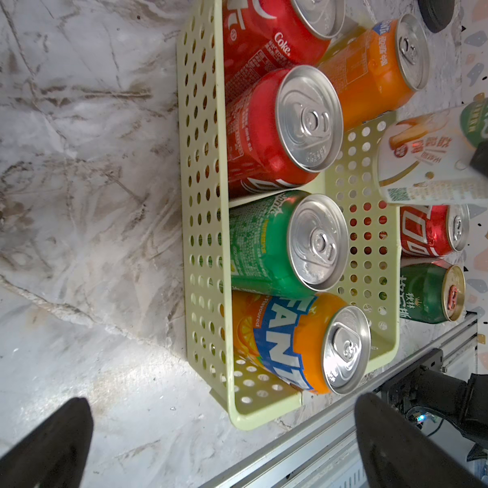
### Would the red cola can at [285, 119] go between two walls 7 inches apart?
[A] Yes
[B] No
A

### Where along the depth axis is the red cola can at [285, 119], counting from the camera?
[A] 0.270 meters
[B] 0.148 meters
B

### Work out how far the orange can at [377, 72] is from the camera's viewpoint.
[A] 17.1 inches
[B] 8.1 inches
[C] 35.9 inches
B

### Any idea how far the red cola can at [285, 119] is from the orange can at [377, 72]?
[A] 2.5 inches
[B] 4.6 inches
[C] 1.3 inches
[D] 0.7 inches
B

